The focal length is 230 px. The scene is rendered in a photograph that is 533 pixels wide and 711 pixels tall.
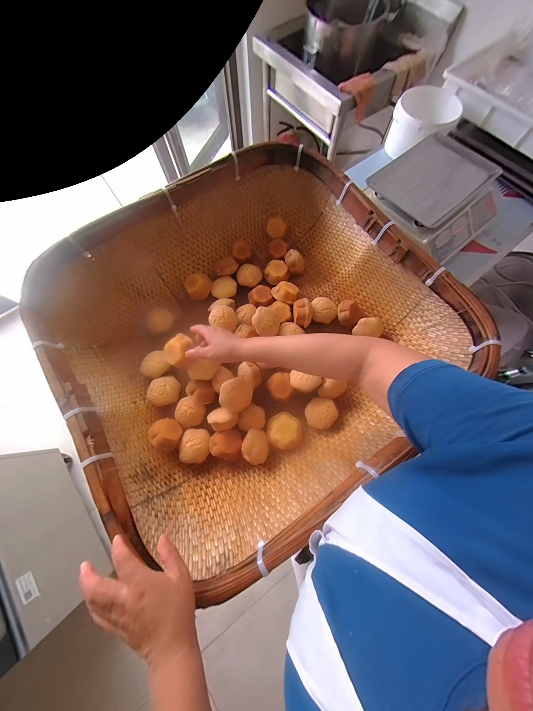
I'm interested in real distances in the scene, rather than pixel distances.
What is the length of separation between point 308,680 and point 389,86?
4.468 ft

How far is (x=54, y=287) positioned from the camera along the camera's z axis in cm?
47.6

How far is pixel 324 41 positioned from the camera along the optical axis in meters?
0.726

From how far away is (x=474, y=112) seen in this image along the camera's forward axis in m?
0.555

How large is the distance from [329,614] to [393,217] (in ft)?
2.554

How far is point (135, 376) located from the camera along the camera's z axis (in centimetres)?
57.3

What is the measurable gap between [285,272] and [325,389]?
1.110 ft

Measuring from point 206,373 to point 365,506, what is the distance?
385 mm

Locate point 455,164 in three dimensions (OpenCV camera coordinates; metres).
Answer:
(0.474, -0.479, 0.565)

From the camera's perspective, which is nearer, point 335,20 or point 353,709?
point 353,709

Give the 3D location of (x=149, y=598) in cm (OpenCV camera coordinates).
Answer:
(-13.5, 27.9, 25.8)

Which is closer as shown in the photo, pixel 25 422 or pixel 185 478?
pixel 185 478

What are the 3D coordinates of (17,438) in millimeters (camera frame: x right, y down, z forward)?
(-1445, 484, 1306)

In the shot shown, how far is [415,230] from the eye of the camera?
58.5 centimetres

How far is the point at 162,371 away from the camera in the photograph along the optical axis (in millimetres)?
544

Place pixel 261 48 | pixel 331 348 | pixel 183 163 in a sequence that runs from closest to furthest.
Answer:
1. pixel 331 348
2. pixel 261 48
3. pixel 183 163

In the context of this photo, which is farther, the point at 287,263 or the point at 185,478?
the point at 287,263

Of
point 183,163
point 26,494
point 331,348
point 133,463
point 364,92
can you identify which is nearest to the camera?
point 331,348

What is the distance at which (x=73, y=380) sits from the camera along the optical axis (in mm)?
436

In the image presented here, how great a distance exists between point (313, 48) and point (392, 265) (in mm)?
849

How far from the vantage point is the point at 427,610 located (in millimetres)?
165

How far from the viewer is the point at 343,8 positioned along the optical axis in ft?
2.345

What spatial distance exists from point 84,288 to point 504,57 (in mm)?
1101
